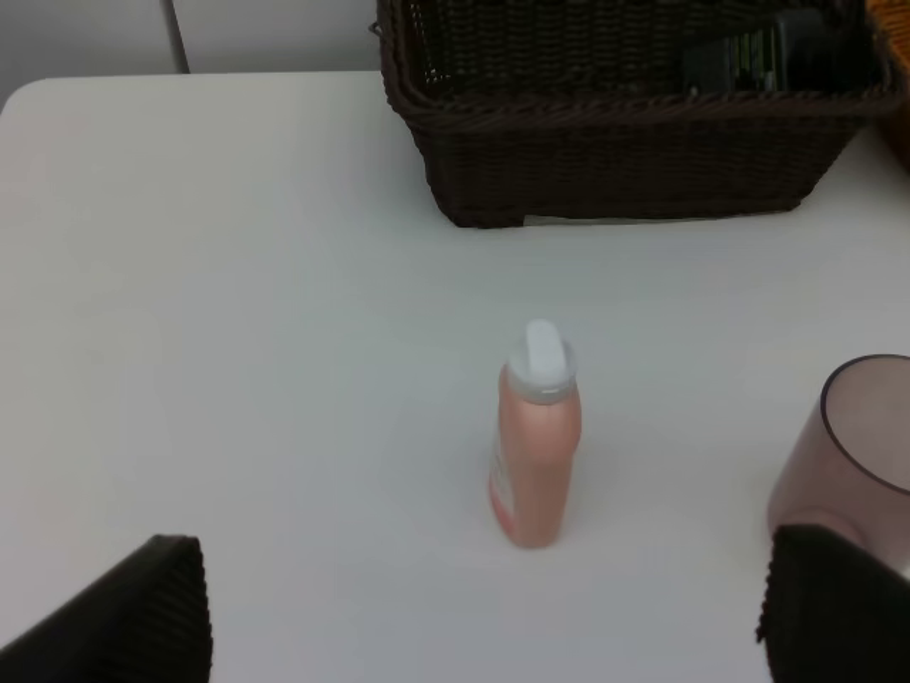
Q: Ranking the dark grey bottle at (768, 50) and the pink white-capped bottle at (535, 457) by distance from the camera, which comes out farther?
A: Depth comparison of the dark grey bottle at (768, 50) and the pink white-capped bottle at (535, 457): the farther is the dark grey bottle.
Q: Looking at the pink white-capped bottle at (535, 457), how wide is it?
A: The breadth of the pink white-capped bottle at (535, 457) is about 3.5 centimetres.
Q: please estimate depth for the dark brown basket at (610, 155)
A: The estimated depth of the dark brown basket at (610, 155) from the camera is 48.4 centimetres.
